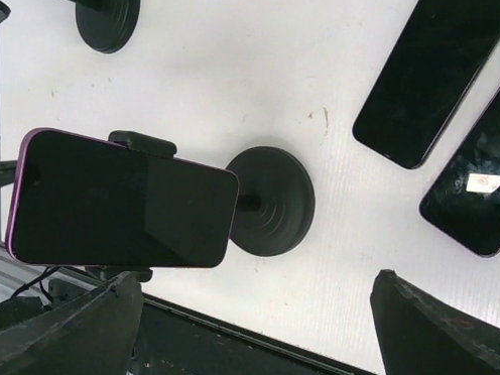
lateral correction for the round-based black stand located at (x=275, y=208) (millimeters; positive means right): 15
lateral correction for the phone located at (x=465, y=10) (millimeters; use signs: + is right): 156
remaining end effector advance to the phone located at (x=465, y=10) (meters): 0.255
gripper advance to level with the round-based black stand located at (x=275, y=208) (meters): 0.211
